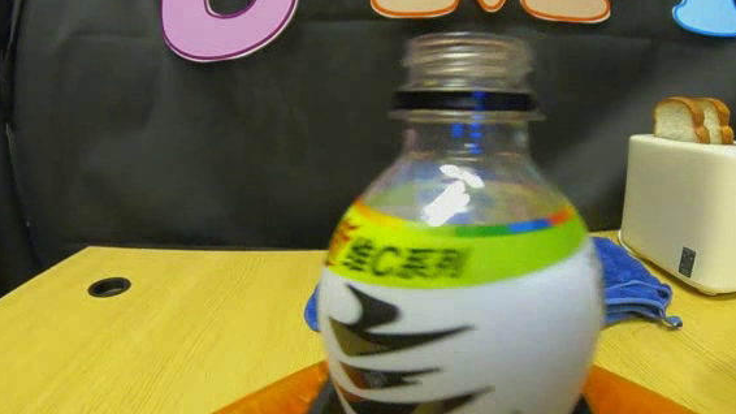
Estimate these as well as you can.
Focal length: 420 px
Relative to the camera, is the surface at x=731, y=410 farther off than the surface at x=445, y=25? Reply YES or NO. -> NO
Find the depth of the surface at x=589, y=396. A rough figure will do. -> 4 inches
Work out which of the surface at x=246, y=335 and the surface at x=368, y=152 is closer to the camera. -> The surface at x=246, y=335
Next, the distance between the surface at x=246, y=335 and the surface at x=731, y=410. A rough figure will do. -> 15 inches
